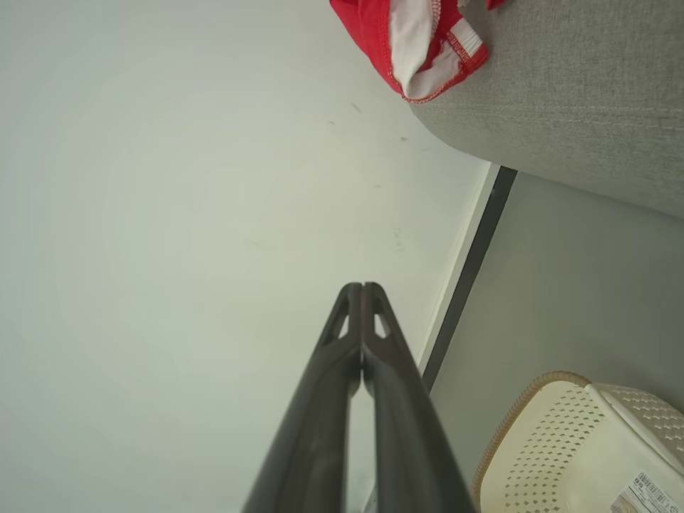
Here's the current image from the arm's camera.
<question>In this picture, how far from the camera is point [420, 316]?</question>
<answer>0.784 m</answer>
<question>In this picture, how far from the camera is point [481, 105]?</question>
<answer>0.281 m</answer>
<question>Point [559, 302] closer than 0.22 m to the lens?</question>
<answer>no</answer>
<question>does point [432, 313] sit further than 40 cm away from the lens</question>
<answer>yes</answer>
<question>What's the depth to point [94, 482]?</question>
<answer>0.861 m</answer>
